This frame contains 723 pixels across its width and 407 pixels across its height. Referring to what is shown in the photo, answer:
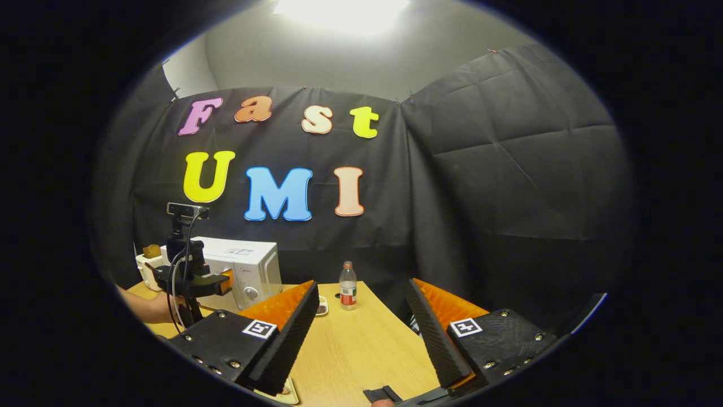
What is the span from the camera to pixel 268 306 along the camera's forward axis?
0.094 m

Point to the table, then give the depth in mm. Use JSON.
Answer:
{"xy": [361, 345], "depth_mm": 364}

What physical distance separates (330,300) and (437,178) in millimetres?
765

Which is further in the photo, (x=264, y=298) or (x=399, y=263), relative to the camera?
(x=399, y=263)

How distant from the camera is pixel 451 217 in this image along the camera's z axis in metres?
0.723

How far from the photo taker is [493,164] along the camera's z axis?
19.38 inches

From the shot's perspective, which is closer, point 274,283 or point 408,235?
point 274,283

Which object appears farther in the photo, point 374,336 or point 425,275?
point 425,275

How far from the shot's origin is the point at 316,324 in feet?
1.514

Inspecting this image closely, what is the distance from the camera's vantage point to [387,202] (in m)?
0.998

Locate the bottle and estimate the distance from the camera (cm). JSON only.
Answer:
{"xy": [348, 285], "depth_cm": 57.2}

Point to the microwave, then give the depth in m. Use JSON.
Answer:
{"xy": [248, 265], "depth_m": 0.409}

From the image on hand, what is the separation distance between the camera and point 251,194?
2.660 feet

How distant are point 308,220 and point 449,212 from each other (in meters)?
0.686

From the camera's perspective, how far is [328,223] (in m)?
0.934

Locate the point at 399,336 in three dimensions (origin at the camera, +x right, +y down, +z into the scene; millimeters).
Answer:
(114, 433, 401)

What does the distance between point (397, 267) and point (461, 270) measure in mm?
412

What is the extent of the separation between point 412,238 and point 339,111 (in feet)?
3.284

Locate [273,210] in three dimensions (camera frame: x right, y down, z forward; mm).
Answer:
(-454, 13, 850)

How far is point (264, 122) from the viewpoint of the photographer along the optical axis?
0.834m
